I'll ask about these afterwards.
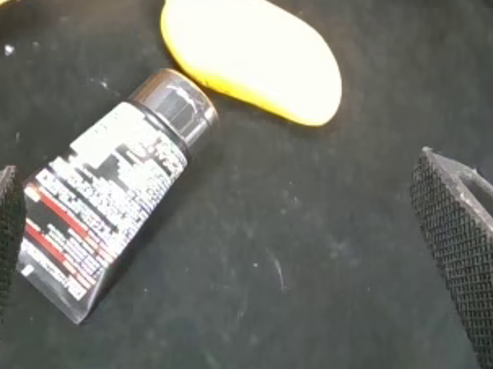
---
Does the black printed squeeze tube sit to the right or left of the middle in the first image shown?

left

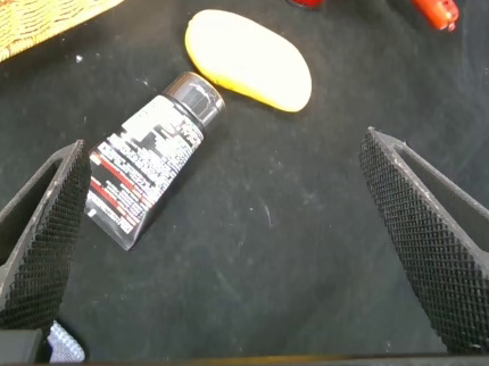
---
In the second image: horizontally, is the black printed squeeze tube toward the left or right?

left

